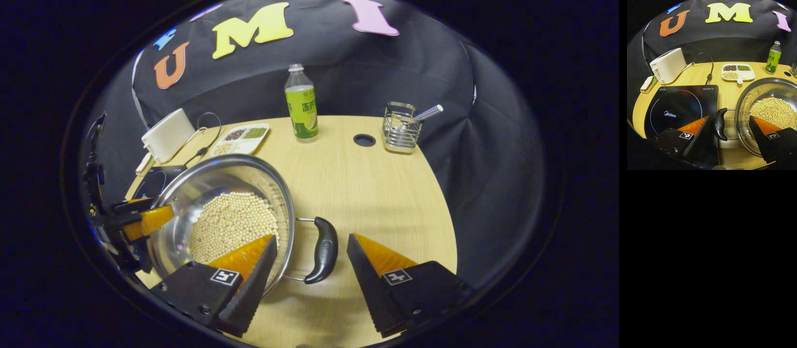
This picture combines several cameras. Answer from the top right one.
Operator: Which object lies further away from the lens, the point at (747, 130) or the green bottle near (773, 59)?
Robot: The green bottle near (773, 59) is farther.
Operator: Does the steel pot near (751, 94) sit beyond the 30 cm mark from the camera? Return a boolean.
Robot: false
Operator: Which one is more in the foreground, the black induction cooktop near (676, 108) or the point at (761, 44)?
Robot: Should be the black induction cooktop near (676, 108).
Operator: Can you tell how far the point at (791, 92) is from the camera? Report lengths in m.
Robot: Close to 0.138 m.
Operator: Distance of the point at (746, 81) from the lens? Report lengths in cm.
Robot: I'd say 28.6 cm.
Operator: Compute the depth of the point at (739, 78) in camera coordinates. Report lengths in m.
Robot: Close to 0.287 m.
